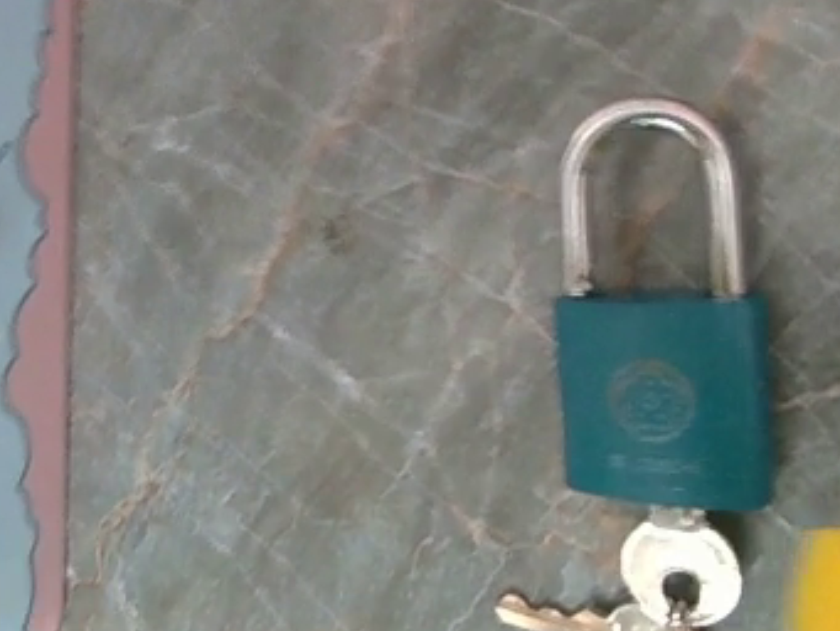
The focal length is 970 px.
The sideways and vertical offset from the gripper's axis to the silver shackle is 3.6 cm to the right and 3.1 cm up.
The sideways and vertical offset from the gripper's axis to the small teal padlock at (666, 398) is 3.3 cm to the right and 0.3 cm up.
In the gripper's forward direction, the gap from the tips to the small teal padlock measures 2.3 cm.
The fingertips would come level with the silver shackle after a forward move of 4.2 cm.
